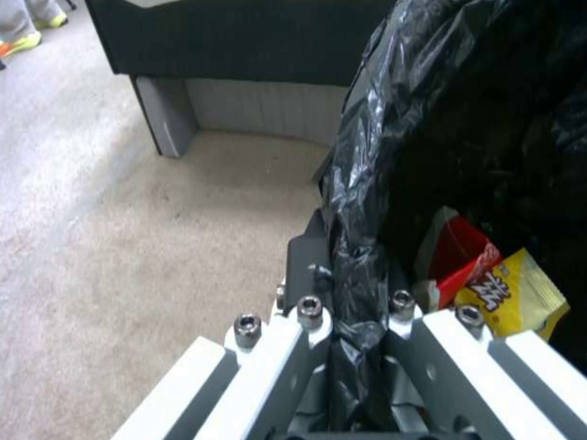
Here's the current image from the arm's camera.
> Could you check if the red-white packet at (464, 257) is closer to the camera than 10 cm?
no
> From where this photo was taken, how far away is the yellow wrapper at (514, 295)?
Roughly 20.3 cm.
> the depth at the liner at (397, 118)?
Approximately 10.3 cm.
> Is the surface at (542, 131) or the surface at (548, 73) the nearer one?
Closer: the surface at (548, 73)
> Which would the camera see as farther away: the surface at (478, 224) or the surface at (10, 299)?
The surface at (10, 299) is further.
> 100 cm: is the surface at (67, 46) farther than that from the camera?
yes
> Can you tell how far the surface at (481, 150) is from the camera?
It's about 19.6 cm away.
